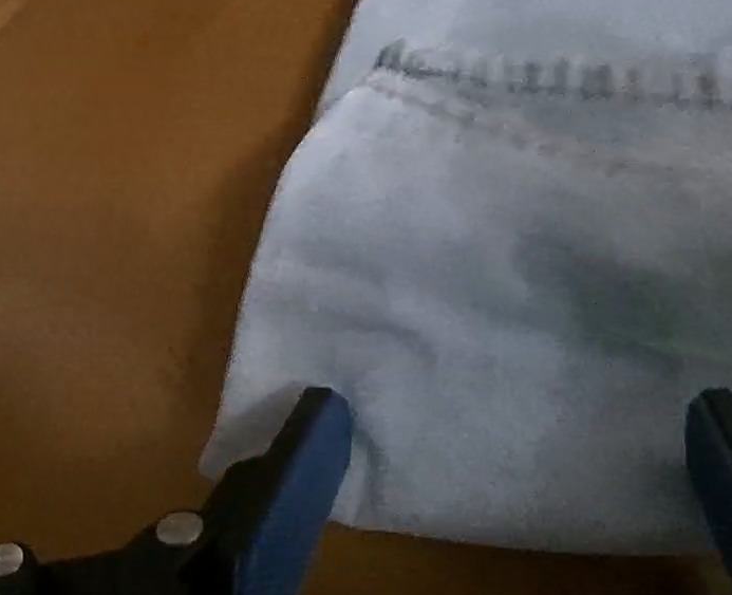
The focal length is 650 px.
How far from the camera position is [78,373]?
0.16 m

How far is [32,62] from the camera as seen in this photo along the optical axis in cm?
23.1

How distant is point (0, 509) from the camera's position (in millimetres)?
148

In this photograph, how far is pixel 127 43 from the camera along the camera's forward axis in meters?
0.22

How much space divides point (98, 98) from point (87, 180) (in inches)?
1.45

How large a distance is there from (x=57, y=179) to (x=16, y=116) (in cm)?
4.8

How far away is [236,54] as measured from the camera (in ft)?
0.68

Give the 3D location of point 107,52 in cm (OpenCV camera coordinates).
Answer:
(-10.3, -8.8, 22.2)

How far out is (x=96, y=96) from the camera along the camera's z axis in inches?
8.33

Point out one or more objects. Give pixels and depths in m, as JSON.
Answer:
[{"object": "round wooden table", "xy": [8, 157], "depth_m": 0.208}]

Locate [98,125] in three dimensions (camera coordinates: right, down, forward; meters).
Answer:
(-0.094, -0.054, 0.204)

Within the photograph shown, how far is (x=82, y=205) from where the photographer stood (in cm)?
18.9

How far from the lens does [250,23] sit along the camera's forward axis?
0.699 ft
